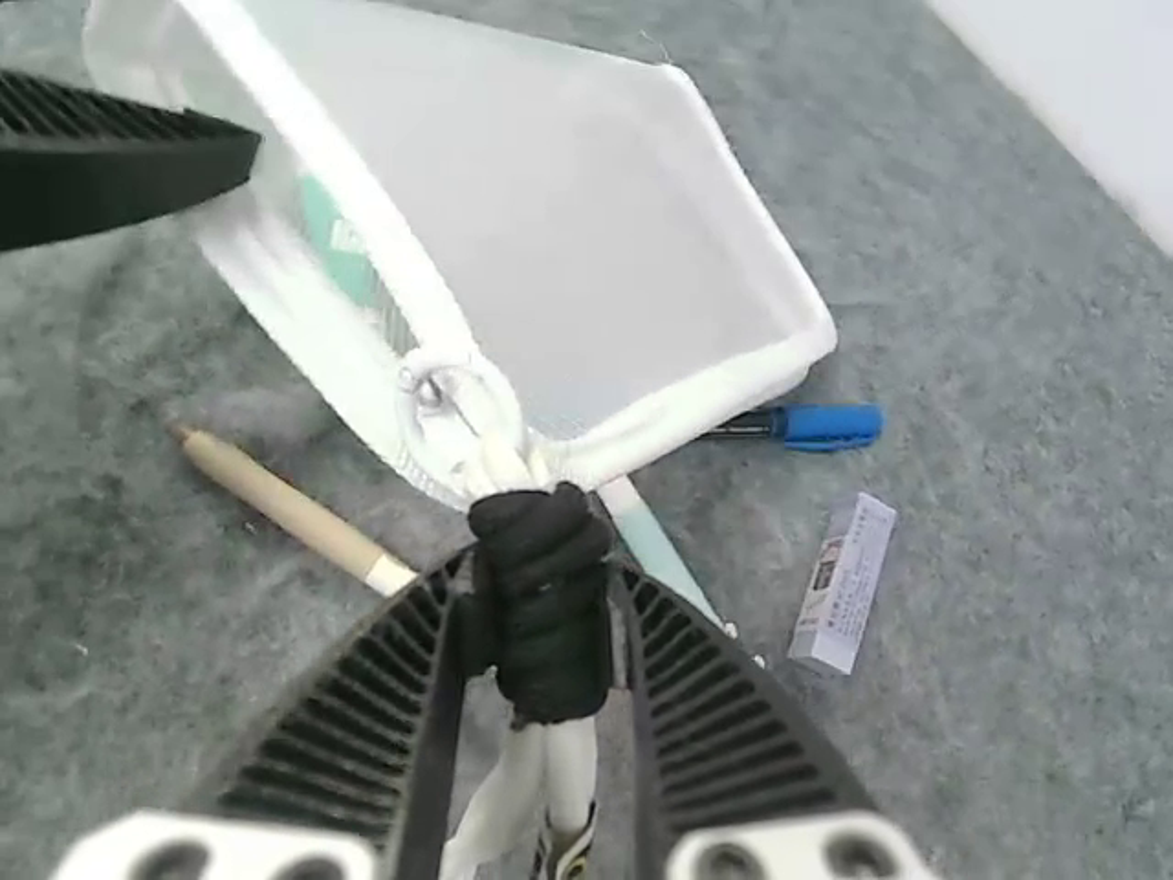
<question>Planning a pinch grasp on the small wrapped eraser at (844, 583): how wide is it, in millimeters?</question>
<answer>I'd put it at 23 millimeters.</answer>
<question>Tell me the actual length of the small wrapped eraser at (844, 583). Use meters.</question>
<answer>It's about 0.065 meters long.</answer>
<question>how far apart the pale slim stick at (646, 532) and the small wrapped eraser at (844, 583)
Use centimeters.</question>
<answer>About 7.2 centimeters apart.</answer>
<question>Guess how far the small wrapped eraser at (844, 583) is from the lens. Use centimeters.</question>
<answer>28.2 centimeters or so.</answer>
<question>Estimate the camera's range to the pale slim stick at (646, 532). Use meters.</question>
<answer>About 0.268 meters from the camera.</answer>
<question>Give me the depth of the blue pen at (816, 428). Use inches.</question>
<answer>Somewhere near 11.7 inches.</answer>
